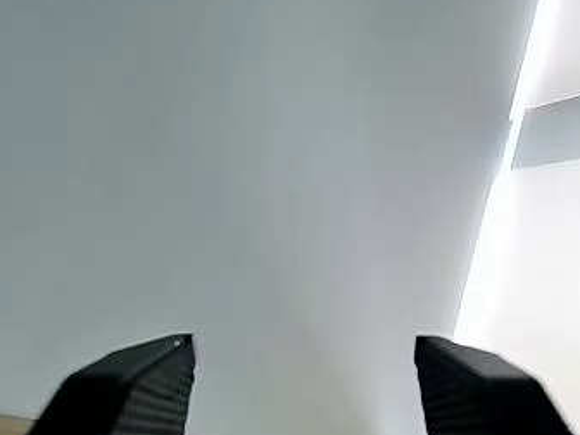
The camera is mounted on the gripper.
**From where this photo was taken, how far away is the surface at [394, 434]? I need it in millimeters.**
about 835 mm

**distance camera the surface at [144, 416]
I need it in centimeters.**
about 7.1 cm

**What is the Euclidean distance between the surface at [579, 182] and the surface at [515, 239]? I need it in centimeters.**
about 13.0 cm

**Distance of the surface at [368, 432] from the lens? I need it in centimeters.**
about 80.9 cm

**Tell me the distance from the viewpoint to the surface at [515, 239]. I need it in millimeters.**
about 901 mm

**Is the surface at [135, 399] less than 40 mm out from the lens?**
no

